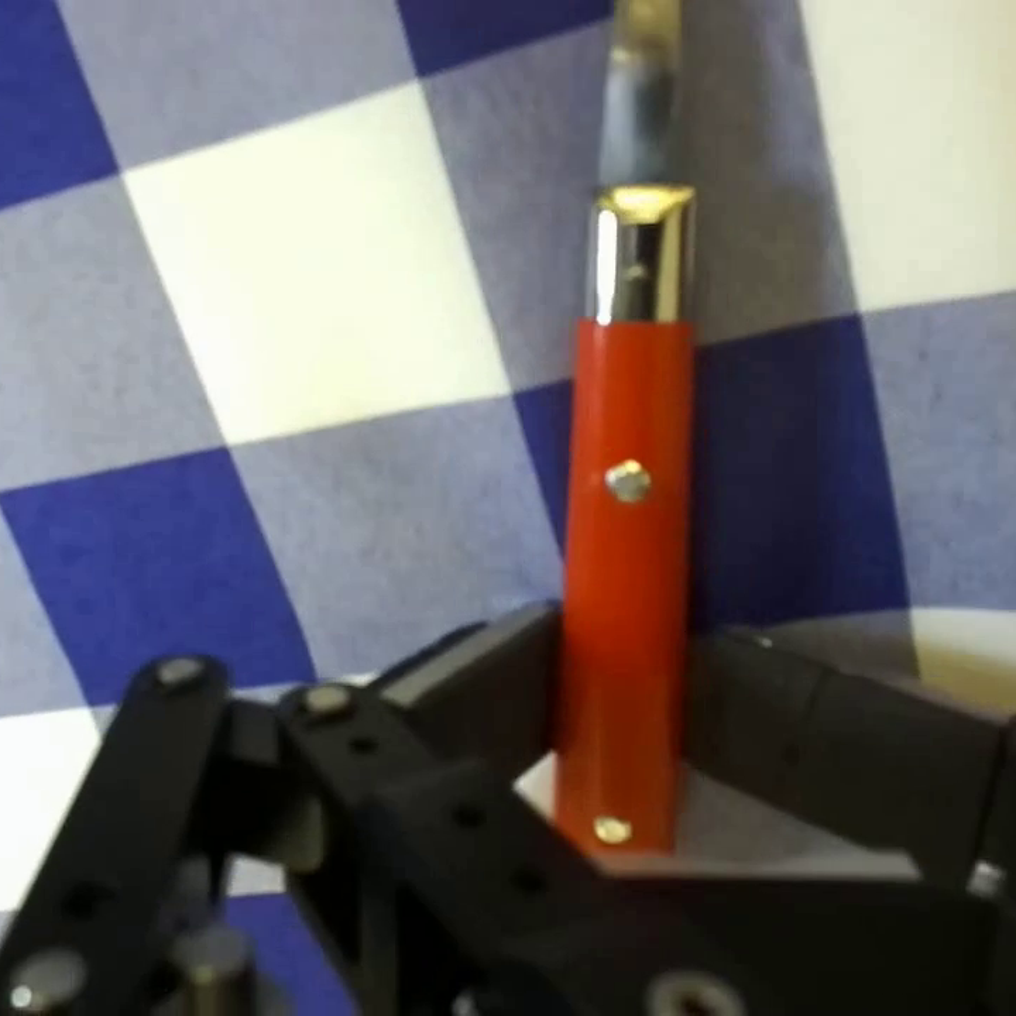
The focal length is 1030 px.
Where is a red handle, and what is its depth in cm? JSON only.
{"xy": [632, 376], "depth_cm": 13.0}
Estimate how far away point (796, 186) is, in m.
0.12
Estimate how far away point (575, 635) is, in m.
0.14
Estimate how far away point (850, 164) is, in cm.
12.3
